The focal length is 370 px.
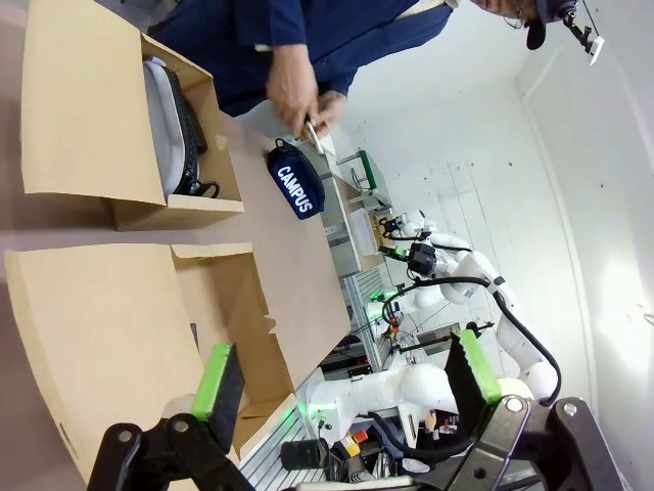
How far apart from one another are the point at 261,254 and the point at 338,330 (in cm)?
43.2

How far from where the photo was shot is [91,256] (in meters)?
0.240

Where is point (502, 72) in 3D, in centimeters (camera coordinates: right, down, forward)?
(171.8, -175.3, 306.6)

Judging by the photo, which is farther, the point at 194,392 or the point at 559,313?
the point at 559,313

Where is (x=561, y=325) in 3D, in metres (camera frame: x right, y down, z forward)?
(2.417, 0.770, 3.244)

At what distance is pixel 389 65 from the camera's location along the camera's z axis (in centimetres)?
276.6

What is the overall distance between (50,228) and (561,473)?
0.418 metres

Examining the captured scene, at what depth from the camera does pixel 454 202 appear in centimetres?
352.1

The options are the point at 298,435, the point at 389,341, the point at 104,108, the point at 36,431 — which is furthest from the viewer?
the point at 389,341

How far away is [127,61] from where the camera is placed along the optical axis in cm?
33.4

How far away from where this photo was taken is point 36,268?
184 millimetres

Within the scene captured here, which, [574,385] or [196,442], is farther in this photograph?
[574,385]

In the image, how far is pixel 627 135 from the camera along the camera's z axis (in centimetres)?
198.2

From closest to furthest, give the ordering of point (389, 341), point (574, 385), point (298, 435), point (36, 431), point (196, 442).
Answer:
point (196, 442) < point (36, 431) < point (298, 435) < point (389, 341) < point (574, 385)

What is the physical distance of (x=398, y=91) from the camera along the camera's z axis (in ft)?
10.472

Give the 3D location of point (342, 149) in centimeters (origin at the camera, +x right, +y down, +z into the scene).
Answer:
(9.5, -60.9, 217.9)

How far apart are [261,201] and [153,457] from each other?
75.9 centimetres

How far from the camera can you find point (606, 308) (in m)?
2.794

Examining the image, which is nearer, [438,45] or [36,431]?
[36,431]

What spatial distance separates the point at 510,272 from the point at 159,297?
367.2 cm

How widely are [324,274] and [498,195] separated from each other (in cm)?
294.7

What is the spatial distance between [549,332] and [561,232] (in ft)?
3.388

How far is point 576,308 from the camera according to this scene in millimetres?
3191
